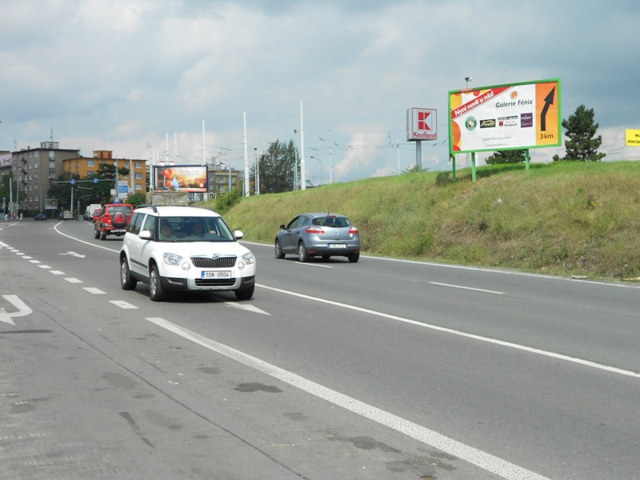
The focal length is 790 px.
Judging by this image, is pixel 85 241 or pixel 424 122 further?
pixel 424 122

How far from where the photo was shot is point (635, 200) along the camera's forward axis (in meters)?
24.7

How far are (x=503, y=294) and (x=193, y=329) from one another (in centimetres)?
727

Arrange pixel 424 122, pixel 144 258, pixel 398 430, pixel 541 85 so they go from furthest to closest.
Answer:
pixel 424 122 → pixel 541 85 → pixel 144 258 → pixel 398 430

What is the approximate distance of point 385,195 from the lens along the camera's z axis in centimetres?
4138

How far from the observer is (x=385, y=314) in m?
12.5

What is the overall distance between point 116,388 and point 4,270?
15.3 meters

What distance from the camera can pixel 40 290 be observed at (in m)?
15.8

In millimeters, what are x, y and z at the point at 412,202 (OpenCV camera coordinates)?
(4376, -1762, 37250)

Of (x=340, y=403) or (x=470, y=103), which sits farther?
(x=470, y=103)

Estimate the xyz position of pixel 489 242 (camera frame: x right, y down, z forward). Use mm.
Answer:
(5973, 99, 27766)

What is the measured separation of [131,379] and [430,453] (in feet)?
11.2

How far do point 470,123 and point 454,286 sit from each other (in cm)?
1853

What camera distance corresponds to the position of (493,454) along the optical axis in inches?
204

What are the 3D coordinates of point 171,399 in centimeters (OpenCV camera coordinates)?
(-126, 136, 668)

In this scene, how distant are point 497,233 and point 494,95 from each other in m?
8.20

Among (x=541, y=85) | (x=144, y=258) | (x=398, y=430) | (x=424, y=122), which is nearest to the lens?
(x=398, y=430)

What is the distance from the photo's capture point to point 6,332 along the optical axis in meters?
10.4

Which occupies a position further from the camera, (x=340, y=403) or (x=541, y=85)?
(x=541, y=85)

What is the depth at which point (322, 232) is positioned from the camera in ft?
81.6

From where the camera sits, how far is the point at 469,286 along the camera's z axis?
17203mm

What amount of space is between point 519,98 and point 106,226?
874 inches

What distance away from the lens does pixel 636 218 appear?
2298 centimetres
